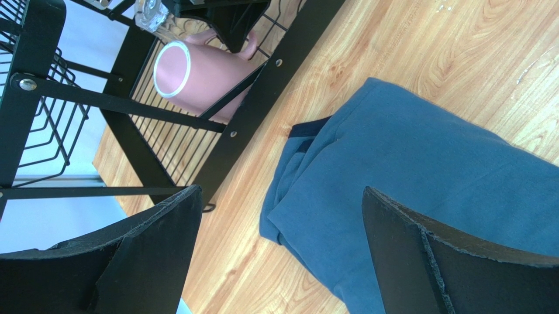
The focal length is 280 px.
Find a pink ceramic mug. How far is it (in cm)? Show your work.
Location: (198, 71)
Edge pixels: (186, 38), (228, 90)
Apparent size = √((228 - 186)² + (90 - 38)²) = 67 px
Real size ≈ 6.7 cm
Distance from the camera = focal length × real size / apparent size = 280 × 6.7 / 67 = 28.0 cm
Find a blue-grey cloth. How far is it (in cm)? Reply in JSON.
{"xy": [393, 145], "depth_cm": 24.9}
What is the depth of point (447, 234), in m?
0.086
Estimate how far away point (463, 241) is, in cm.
7.9
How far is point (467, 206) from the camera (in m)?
0.225
